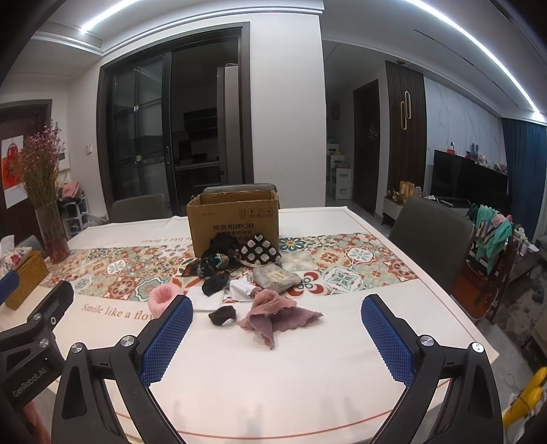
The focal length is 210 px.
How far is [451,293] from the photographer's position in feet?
1.42

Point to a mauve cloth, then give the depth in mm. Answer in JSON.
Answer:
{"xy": [277, 314], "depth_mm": 345}

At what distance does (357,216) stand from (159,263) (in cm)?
76.0

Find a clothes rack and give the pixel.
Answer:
(492, 246)

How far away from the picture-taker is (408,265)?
0.48 meters

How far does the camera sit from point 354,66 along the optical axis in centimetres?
238.9

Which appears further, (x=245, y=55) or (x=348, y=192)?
(x=348, y=192)

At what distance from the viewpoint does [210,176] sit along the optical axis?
3489 mm

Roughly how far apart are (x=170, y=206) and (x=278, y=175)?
1.04 m

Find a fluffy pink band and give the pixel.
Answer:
(161, 298)

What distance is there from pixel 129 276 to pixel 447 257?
3.021 ft

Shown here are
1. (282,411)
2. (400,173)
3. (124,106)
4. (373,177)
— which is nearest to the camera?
(282,411)

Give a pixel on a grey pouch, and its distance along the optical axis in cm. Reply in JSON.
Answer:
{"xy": [276, 278], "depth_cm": 45.7}

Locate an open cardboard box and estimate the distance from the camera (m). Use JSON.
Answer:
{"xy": [233, 221], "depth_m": 0.517}

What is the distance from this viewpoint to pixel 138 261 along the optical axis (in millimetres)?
541

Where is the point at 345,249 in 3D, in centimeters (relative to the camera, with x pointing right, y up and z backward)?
(19.7, -4.2, -58.6)

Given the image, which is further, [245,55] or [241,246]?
[245,55]

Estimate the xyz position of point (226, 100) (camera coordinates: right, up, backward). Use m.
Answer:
(-0.439, 1.189, -1.541)

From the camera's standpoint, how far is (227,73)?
144.0cm

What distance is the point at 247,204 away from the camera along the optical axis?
1.652 feet

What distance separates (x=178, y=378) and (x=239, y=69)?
1.89 metres

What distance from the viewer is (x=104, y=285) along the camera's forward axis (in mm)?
424

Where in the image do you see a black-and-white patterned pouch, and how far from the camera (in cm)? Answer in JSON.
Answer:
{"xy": [260, 252], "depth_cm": 51.2}
